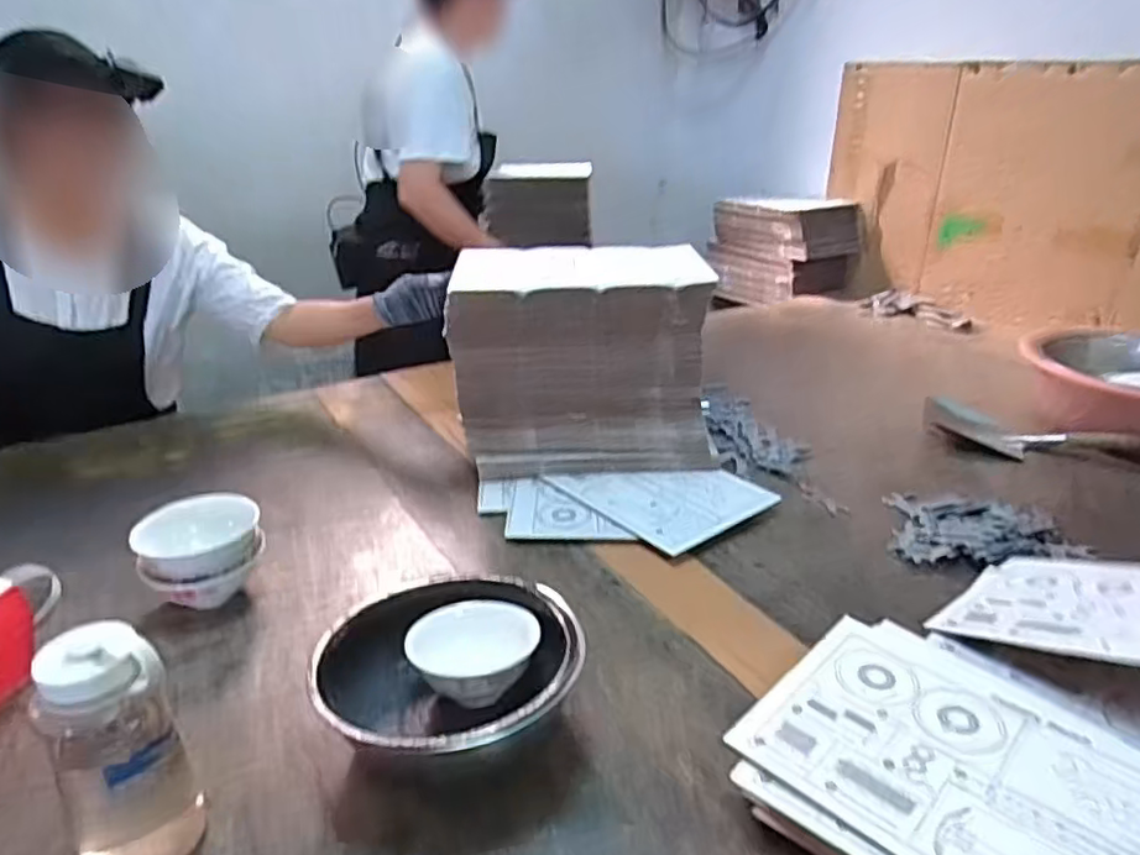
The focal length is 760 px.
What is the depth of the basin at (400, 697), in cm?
72.0
